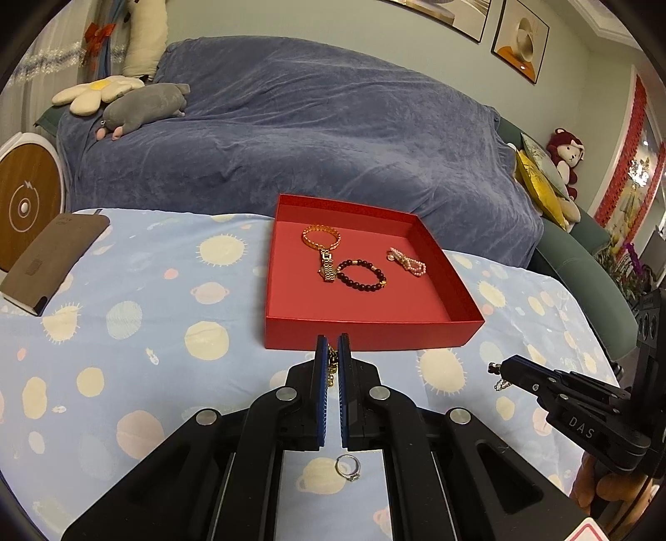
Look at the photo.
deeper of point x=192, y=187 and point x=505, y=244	Point x=505, y=244.
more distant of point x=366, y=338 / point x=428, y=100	Point x=428, y=100.
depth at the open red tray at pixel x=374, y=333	23.6 cm.
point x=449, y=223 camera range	87.7 cm.
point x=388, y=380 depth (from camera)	24.0 cm.
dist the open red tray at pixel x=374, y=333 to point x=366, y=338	1.1 cm.
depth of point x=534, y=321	37.3 cm.
